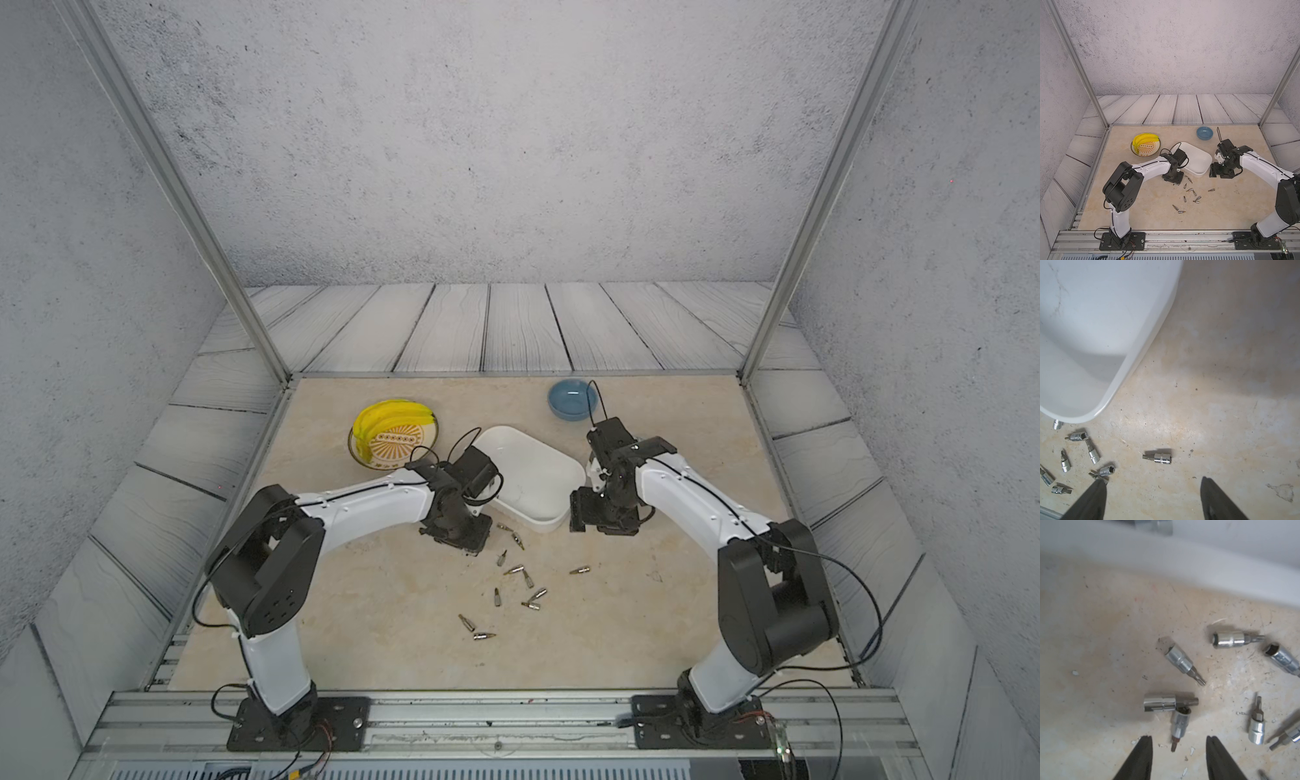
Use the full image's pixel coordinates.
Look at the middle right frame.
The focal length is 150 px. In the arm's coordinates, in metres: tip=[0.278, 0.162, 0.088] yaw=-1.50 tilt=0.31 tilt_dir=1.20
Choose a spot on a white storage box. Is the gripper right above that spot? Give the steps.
White storage box: pixel (1115, 385)
Going straight down, the gripper lands at: (1174, 422)
Gap right in the picture ≈ -0.031 m
Gap up in the picture ≈ 0.054 m
Picture right, in the arm's axes = (cos(yaw), sin(yaw)) = (cos(-1.50), sin(-1.50)) = (0.071, -0.997)
Picture up, in the arm's axes = (-sin(yaw), cos(yaw)) = (0.997, 0.071)
Move = gap right · picture right + gap up · picture up = -0.031 · (0.071, -0.997) + 0.054 · (0.997, 0.071) = (0.052, 0.035) m
Target = tip + move = (0.278, 0.162) + (0.052, 0.035) = (0.330, 0.197) m
Distance to move = √(0.052² + 0.035²) = 0.063 m
Lined up (within 0.02 m)? 0.063 ≥ 0.02, so no
